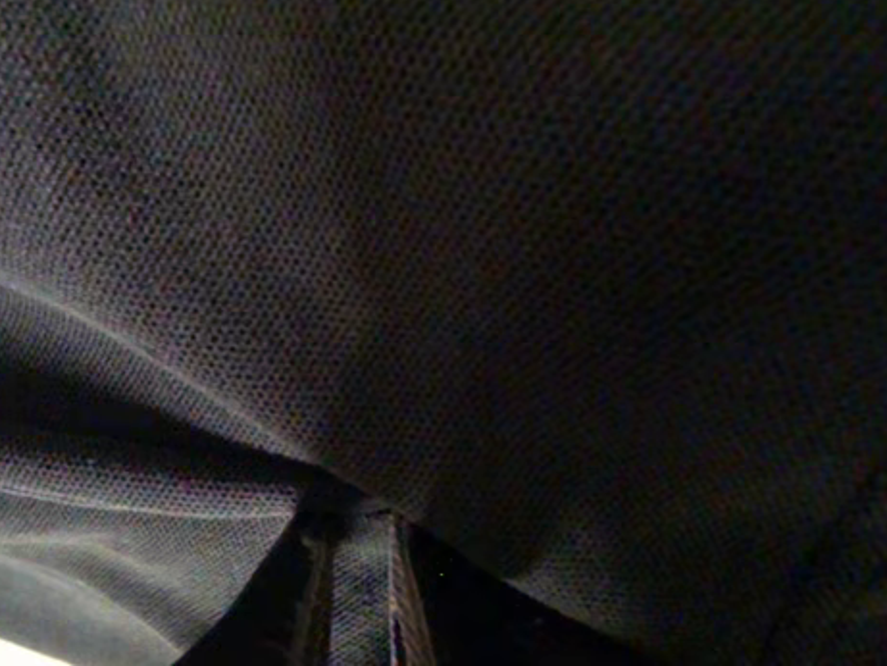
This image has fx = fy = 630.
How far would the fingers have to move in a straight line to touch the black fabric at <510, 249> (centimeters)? ~5 cm.
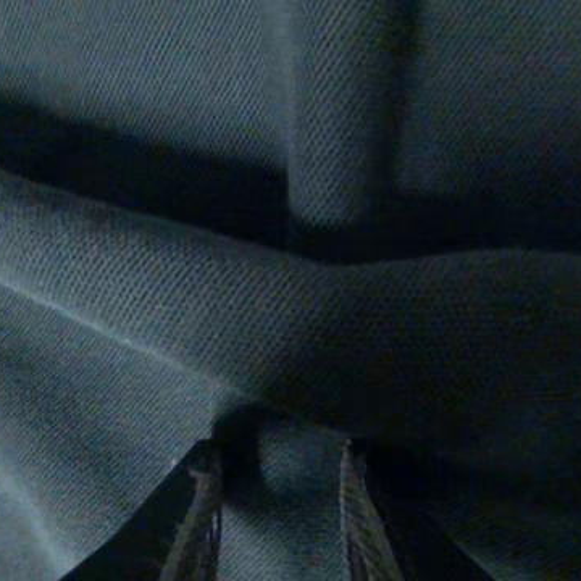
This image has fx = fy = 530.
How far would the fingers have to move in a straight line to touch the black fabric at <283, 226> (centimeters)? ~5 cm.
